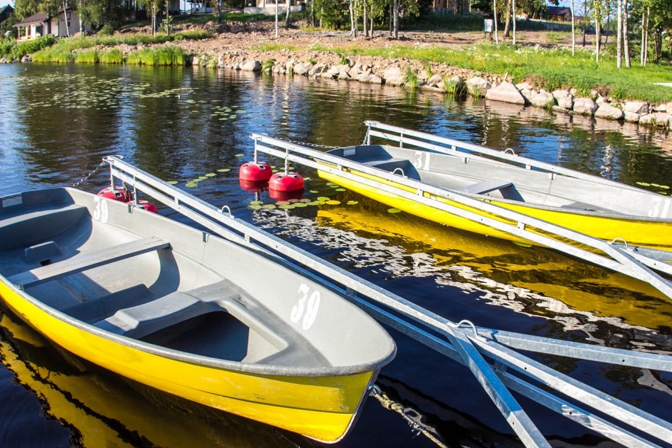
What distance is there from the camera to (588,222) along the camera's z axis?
34.9 feet

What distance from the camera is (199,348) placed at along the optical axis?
296 inches

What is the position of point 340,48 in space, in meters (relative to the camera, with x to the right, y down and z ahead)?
(0.41, -13.56, 48.44)

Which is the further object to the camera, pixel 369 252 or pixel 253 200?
pixel 253 200

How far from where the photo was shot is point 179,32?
65.7 meters

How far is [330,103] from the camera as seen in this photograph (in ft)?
101

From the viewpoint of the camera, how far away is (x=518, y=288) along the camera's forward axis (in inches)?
412

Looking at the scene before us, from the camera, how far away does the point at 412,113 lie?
28170 millimetres

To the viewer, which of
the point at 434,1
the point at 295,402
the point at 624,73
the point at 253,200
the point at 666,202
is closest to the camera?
the point at 295,402

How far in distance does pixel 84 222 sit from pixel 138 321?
4.20 metres

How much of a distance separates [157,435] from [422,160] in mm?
10358

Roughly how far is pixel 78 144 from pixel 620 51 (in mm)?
32197

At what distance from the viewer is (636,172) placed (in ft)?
60.7

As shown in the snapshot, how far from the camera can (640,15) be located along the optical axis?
129 feet

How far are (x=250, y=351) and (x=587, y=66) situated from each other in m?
35.6

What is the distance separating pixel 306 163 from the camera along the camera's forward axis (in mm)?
15132

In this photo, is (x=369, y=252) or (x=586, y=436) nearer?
(x=586, y=436)

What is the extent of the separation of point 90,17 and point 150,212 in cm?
7088

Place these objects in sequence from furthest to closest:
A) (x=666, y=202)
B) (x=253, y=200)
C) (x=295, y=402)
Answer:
(x=253, y=200)
(x=666, y=202)
(x=295, y=402)

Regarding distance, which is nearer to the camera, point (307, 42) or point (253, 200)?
point (253, 200)

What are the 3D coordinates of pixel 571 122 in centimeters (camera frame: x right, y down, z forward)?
(1038, -446, 2707)

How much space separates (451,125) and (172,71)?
2743cm

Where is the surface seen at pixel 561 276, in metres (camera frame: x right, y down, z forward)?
(4.11, 0.95, 11.13)
